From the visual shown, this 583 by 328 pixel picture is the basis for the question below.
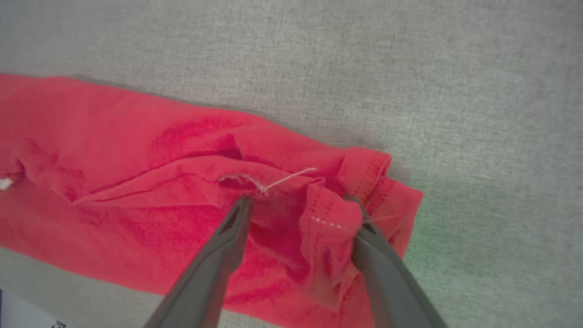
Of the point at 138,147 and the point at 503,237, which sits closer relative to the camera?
the point at 503,237

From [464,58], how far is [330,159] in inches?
3.49

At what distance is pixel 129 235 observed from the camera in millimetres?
147

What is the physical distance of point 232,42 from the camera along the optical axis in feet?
0.456

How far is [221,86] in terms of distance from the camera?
140 millimetres

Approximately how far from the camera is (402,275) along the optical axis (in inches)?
2.56

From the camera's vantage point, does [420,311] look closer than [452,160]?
Yes

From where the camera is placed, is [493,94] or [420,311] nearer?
[420,311]

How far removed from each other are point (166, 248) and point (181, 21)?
0.488 ft

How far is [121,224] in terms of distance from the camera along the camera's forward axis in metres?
0.148

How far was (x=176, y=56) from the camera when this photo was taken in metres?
0.147

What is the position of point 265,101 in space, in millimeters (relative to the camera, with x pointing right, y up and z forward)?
(-15, 37, 133)

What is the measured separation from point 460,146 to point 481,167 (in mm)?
15

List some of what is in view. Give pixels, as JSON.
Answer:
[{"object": "loose thread", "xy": [291, 176]}]

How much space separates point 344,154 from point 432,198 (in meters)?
0.052

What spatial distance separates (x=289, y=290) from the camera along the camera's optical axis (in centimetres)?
12.6

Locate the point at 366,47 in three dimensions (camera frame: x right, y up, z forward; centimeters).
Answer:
(4.2, 6.4, 12.3)

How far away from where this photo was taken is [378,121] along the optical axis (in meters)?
0.121
